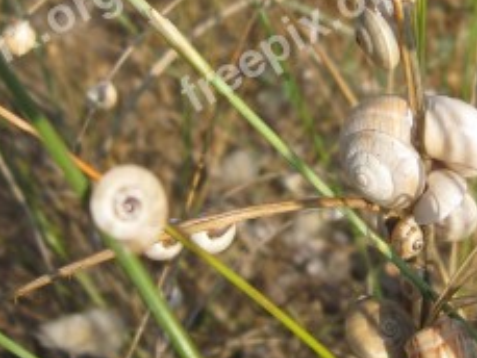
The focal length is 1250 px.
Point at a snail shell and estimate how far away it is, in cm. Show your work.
Position in the image: (382, 152)
Edges: (369, 98), (394, 209)
Span in the image = √((394 − 369)² + (209 − 98)²) = 114 px
Real span ≈ 1.8 cm
Distance from the camera = focal length × real span ÷ span in the image = 1250 × 1.8 ÷ 114 = 19.7 cm
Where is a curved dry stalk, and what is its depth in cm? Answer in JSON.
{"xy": [107, 257], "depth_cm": 19.8}
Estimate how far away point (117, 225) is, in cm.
15.5
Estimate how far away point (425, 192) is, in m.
0.203
